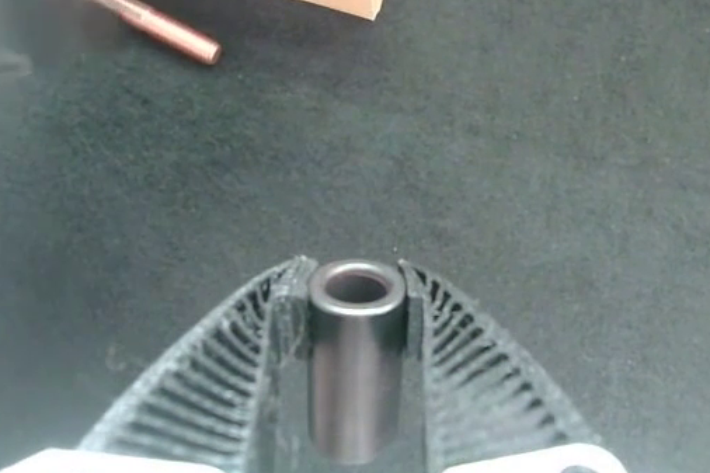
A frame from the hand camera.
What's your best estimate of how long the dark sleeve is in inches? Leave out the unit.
1.7
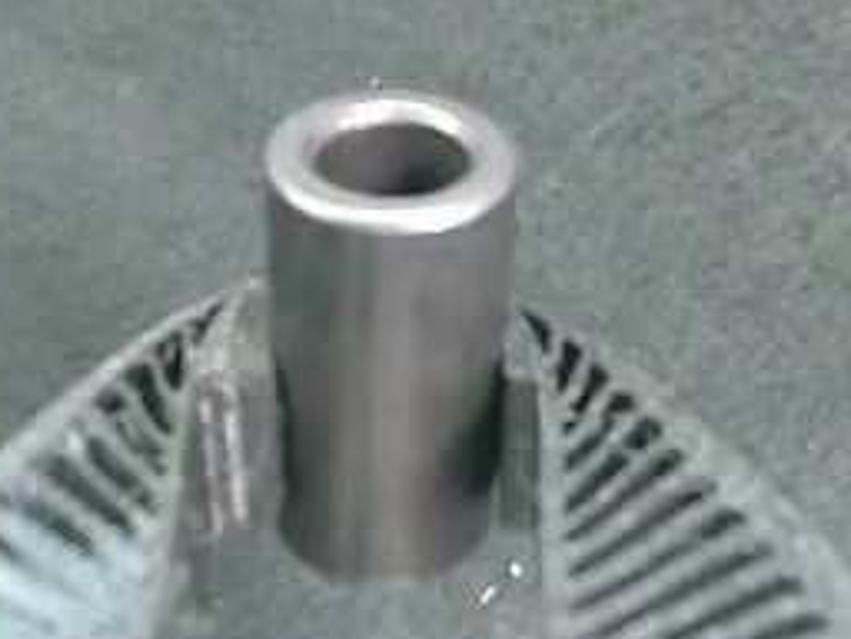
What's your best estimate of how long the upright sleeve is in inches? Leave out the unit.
1.6
